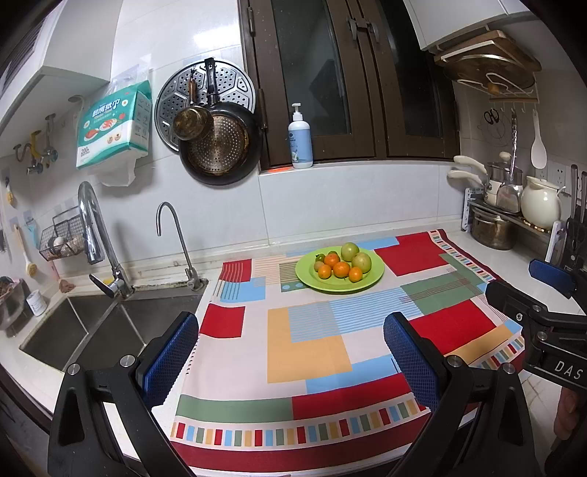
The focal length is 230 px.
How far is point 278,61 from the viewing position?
1.641 ft

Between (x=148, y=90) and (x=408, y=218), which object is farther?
(x=408, y=218)

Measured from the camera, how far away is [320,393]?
0.262 metres

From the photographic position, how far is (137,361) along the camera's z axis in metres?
0.065

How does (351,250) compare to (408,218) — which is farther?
(408,218)

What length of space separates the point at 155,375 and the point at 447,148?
37.52 inches

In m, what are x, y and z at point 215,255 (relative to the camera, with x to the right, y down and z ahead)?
(-0.226, 0.019, 0.647)

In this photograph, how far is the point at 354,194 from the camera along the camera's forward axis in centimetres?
62.0

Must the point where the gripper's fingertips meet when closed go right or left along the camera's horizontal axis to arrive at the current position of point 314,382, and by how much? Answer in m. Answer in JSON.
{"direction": "right", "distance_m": 0.035}

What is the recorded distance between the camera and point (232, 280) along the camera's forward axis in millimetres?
569

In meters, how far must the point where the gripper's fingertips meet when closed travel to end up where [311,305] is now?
0.331

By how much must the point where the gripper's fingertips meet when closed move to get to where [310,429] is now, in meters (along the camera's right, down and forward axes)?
(0.024, 0.188, 0.082)

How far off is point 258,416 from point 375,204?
0.613 metres

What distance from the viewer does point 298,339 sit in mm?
366

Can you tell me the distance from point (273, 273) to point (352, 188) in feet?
1.069

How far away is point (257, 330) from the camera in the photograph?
1.301 ft

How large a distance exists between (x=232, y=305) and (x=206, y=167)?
34.4cm

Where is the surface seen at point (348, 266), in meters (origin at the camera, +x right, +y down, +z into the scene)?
(0.133, 0.041, 0.505)

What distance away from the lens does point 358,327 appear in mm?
369

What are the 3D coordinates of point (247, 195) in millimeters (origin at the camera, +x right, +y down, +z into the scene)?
(-120, -147, 598)

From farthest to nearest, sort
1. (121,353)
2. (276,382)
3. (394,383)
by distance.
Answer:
1. (121,353)
2. (276,382)
3. (394,383)

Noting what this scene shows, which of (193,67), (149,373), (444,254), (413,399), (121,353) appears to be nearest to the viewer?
(149,373)

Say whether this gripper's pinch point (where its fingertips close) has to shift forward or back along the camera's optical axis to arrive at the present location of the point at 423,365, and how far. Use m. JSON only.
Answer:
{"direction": "back", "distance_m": 0.065}

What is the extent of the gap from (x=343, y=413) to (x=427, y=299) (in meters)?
0.297

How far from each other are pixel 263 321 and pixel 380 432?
11.44 inches

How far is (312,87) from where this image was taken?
554mm

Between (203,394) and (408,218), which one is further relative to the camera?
(408,218)
